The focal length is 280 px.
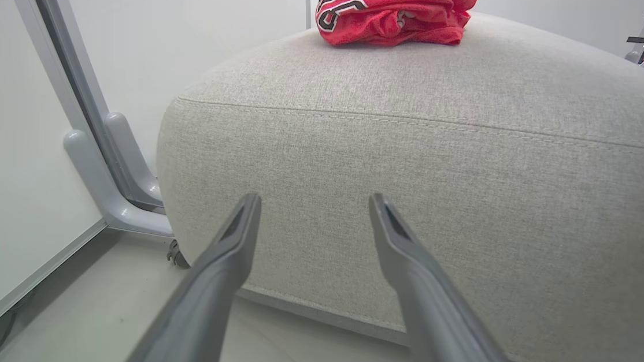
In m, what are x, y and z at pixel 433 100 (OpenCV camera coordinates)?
(0.084, -0.061, 0.211)

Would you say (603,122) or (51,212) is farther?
(51,212)

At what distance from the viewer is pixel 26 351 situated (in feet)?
1.203

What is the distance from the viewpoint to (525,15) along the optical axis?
99.0cm

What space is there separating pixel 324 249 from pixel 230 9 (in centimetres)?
78.1

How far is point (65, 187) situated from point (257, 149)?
0.402m

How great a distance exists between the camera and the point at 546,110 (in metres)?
0.191

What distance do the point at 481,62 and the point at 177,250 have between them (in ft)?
1.701

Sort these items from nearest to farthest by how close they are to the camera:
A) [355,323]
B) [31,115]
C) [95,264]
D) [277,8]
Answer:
[355,323]
[31,115]
[95,264]
[277,8]

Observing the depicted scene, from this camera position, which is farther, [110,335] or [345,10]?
[110,335]

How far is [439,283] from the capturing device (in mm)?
63

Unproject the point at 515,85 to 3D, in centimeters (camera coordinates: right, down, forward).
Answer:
(14.8, -7.4, 21.0)

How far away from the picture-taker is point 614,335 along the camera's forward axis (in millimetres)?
207

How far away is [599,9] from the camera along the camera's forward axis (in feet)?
3.023

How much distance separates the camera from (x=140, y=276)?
48.1 centimetres

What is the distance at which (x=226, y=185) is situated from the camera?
25.8 centimetres

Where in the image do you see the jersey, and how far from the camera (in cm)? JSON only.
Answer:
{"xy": [392, 11], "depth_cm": 26.1}

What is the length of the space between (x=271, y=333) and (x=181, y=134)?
30.6 cm
